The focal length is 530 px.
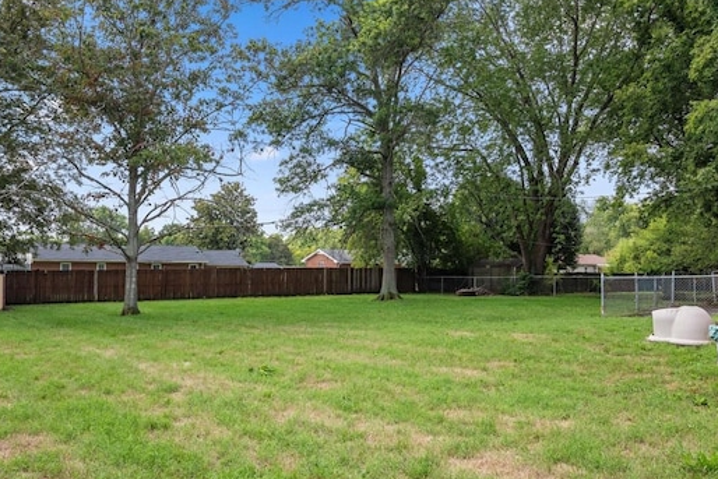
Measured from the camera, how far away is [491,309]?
15856 millimetres

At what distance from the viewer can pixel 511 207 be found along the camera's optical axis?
81.2ft

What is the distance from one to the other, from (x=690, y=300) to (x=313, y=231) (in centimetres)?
1292

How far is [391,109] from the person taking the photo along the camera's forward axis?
19178 mm

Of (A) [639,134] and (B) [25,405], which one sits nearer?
(B) [25,405]

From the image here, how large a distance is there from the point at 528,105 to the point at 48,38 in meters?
17.7

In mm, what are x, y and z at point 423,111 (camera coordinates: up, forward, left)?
(4544, 19179, -2279)

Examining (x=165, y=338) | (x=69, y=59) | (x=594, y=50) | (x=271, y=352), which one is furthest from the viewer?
(x=594, y=50)

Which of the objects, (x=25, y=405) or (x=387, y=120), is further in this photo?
(x=387, y=120)

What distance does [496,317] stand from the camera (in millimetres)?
13263

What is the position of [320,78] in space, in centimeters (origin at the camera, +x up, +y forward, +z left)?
(555, 1855, 135)

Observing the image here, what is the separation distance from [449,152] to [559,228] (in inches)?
530

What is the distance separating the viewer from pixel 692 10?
16.5 metres

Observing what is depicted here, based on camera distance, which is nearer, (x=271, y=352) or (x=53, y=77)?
(x=271, y=352)

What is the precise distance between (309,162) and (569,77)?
11408 millimetres

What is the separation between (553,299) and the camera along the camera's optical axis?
20.9 meters

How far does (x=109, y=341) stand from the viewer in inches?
352

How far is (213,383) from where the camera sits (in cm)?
568

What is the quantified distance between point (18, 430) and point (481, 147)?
2236 cm

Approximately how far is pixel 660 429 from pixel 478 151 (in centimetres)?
2039

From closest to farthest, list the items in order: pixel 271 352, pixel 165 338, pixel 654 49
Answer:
pixel 271 352
pixel 165 338
pixel 654 49

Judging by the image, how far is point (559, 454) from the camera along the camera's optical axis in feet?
11.6

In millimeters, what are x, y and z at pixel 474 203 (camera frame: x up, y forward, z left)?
(1679, 25275, -5357)
